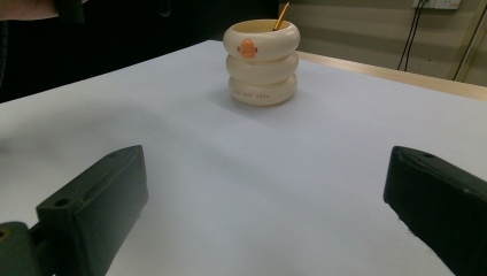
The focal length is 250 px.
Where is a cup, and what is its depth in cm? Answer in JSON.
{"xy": [262, 60], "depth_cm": 30.7}
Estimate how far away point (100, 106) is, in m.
0.396
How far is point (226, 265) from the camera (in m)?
0.174
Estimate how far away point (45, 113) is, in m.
0.393
